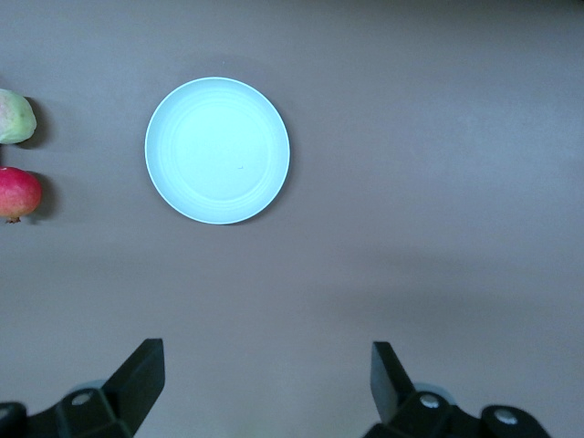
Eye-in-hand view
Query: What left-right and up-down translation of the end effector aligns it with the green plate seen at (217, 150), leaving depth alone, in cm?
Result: Left 10.8 cm, then up 12.3 cm.
